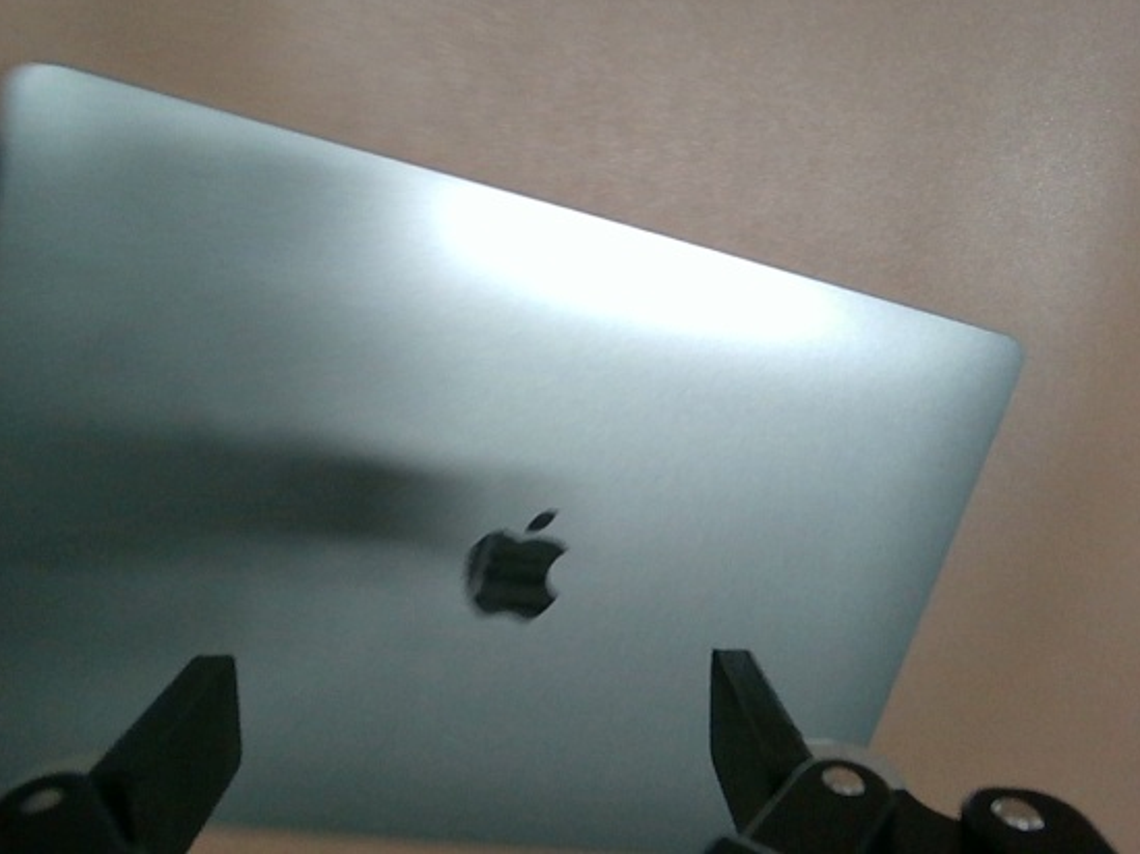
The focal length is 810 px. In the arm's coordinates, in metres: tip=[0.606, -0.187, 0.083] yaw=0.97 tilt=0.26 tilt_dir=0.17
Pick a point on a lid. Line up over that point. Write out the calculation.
Lid: pixel (465, 693)
Where the gripper would land: (445, 507)
Gap right in the image ≈ 0.003 m
Gap up in the image ≈ -0.065 m
Image right, in the arm's axes = (cos(yaw), sin(yaw)) = (cos(0.97), sin(0.97)) = (0.565, 0.825)
Image up, in the arm's axes = (-sin(yaw), cos(yaw)) = (-0.825, 0.565)
Move = gap right × image right + gap up × image up = 0.003 × (0.565, 0.825) + (-0.065) × (-0.825, 0.565) = (0.055, -0.034) m
New position = tip + move = (0.606, -0.187) + (0.055, -0.034) = (0.661, -0.221) m
Distance to move = √(0.055² + (-0.034)²) = 0.065 m
Already lined up (within 0.02 m)? 0.065 ≥ 0.02, so no
